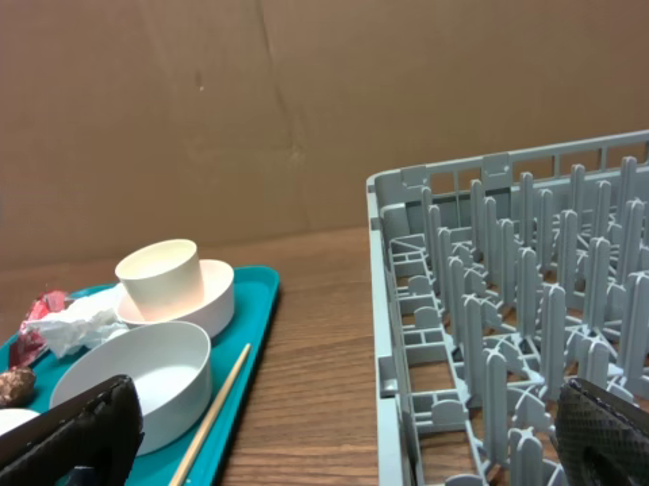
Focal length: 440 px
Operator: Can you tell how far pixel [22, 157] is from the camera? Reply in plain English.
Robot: The distance between the lens and pixel [22, 157] is 65.8 centimetres.
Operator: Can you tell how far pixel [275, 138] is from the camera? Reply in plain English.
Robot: The distance between the lens and pixel [275, 138] is 59.5 centimetres.
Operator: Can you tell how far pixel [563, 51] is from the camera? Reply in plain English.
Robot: The distance between the lens and pixel [563, 51] is 51.0 centimetres.
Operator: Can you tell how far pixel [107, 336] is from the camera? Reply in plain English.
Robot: The distance between the lens and pixel [107, 336] is 46.7 centimetres.
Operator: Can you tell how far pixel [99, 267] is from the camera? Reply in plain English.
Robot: The distance between the lens and pixel [99, 267] is 68.8 centimetres.
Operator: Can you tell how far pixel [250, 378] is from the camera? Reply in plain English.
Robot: The distance between the lens and pixel [250, 378] is 38.9 centimetres.
